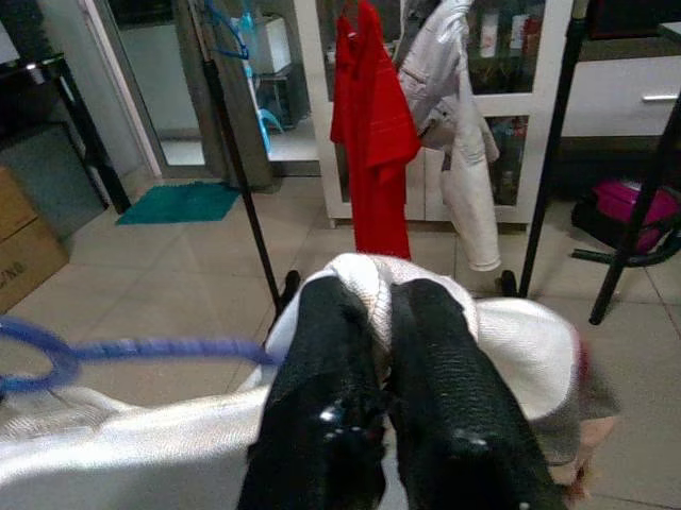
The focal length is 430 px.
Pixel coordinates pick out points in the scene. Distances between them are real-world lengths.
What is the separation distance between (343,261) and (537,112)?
1.21 meters

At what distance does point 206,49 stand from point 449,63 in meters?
0.47

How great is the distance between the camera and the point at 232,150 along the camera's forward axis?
3.087ft

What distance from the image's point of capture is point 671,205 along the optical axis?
3.683 ft

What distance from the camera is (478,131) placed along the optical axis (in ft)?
2.44

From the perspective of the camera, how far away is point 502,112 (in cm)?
115.3

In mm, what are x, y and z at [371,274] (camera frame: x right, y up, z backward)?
(7, -5, -94)

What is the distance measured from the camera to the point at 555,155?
848 mm

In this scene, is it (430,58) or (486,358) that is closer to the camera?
(486,358)

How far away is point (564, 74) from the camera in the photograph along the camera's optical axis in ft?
2.49

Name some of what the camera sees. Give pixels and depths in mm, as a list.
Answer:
- white garment (368, 277): 93 mm

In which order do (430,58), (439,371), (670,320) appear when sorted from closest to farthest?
(439,371) < (430,58) < (670,320)

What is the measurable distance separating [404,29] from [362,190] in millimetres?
308

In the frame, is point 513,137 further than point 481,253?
Yes

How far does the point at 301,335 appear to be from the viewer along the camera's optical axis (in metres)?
0.07

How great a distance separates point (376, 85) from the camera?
2.293ft

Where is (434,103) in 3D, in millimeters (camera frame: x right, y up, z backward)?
(164, 256, -733)

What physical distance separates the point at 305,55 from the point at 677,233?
113.6 centimetres
